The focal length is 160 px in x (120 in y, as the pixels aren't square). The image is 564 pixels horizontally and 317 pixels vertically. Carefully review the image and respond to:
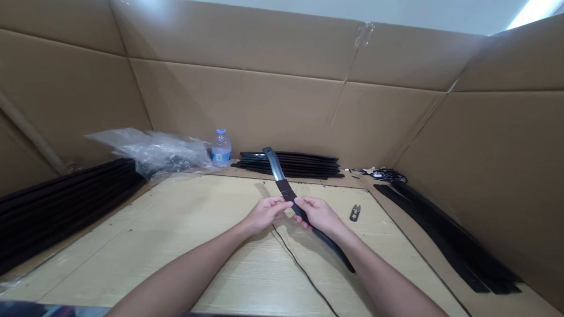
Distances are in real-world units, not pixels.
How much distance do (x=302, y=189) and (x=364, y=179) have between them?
0.980ft

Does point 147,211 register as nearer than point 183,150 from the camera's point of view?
Yes

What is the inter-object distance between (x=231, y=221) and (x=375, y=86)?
71.3cm

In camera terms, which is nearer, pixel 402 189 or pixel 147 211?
pixel 147 211

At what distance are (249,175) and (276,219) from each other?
0.300m

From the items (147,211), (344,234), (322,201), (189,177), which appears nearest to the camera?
(344,234)

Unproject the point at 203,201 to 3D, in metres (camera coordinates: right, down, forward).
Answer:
(-0.231, 0.167, 0.459)

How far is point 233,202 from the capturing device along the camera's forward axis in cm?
46.8

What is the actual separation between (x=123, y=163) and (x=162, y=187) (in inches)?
5.55

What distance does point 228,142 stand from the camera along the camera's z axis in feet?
2.046

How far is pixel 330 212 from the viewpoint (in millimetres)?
306

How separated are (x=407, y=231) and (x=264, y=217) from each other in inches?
15.62

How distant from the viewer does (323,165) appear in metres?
0.662

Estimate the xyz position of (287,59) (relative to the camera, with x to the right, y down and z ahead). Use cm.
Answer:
(1.6, -41.4, 53.3)

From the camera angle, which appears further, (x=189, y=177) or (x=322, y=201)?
(x=189, y=177)

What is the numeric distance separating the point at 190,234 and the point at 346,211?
1.372 ft

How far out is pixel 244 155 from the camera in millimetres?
656

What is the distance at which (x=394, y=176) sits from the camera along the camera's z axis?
0.696 metres

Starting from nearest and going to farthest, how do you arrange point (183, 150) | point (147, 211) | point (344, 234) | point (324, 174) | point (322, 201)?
point (344, 234), point (322, 201), point (147, 211), point (183, 150), point (324, 174)

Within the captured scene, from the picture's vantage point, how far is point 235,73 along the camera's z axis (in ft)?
1.825

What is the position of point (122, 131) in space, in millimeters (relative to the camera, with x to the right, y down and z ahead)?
(-509, -113, 516)

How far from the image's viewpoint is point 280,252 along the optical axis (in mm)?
319

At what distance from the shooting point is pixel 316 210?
30.8 cm
